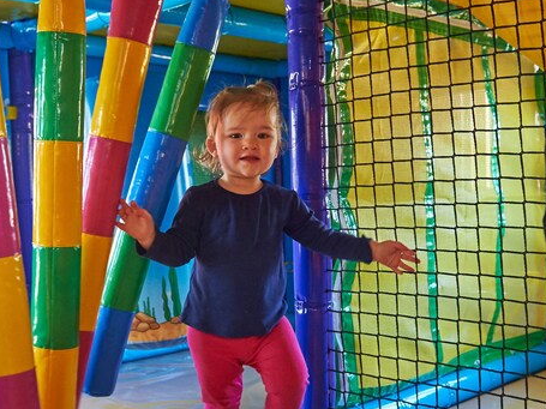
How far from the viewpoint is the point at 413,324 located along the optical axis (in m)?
2.81

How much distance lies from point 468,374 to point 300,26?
1.56 m

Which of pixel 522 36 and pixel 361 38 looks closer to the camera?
pixel 522 36

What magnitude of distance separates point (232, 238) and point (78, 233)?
592 millimetres

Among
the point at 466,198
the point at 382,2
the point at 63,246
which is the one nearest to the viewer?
the point at 63,246

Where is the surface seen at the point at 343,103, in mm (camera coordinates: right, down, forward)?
(220, -313, 2370)

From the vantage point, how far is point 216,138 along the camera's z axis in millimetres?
1955

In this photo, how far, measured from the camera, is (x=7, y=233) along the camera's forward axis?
1164 millimetres

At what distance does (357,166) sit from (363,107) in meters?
0.22

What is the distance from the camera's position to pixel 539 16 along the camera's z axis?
2.01 meters

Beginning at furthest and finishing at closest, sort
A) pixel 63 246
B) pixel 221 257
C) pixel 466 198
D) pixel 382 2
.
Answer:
1. pixel 466 198
2. pixel 382 2
3. pixel 221 257
4. pixel 63 246

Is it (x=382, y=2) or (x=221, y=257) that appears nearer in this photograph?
(x=221, y=257)

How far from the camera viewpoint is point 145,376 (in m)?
3.27

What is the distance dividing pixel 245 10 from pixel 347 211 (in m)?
1.22

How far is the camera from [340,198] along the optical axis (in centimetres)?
238

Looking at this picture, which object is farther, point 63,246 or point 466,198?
point 466,198

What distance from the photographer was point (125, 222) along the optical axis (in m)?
1.54

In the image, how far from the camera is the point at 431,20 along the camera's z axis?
2993 millimetres

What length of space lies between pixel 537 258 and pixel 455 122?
88 cm

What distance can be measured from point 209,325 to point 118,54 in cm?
76

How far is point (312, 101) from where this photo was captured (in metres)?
2.14

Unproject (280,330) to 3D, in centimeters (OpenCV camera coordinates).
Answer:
(2, 33, 194)

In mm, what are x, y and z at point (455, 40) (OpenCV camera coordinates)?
(742, -667, 3125)
